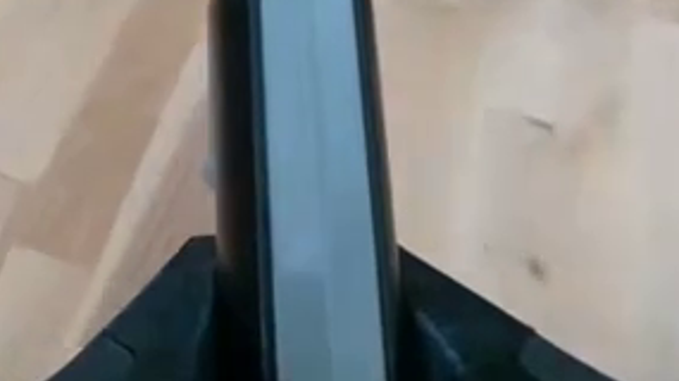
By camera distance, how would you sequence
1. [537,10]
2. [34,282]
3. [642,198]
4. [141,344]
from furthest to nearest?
[537,10]
[642,198]
[34,282]
[141,344]

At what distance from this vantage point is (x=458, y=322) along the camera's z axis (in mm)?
82

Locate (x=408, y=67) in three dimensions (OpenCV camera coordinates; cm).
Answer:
(4.0, -7.6, 48.1)

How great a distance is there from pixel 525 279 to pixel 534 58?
155 mm

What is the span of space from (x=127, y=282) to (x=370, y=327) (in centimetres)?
31.9

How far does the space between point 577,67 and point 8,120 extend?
0.349m

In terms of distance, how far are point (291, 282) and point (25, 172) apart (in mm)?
355

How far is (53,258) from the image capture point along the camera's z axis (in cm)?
37.5

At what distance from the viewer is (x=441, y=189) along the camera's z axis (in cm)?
44.3

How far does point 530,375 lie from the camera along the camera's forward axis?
7.1 centimetres

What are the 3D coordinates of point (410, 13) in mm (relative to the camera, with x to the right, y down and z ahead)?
(44, -115, 504)

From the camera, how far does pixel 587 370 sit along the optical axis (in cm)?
7.4

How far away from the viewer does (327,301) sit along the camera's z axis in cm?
7.8

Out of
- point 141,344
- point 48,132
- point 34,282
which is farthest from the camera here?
point 48,132

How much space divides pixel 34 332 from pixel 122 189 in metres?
0.087

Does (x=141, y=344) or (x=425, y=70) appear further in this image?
(x=425, y=70)

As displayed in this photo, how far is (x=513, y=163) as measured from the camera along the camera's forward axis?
0.462 m

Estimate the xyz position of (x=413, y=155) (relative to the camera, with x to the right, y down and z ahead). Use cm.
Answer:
(4.0, -2.0, 45.0)

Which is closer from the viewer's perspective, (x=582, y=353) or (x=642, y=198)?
(x=582, y=353)

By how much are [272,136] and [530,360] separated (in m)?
0.033

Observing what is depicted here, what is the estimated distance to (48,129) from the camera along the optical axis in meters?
0.409

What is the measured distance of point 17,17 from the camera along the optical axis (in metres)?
0.441

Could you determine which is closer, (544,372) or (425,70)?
(544,372)
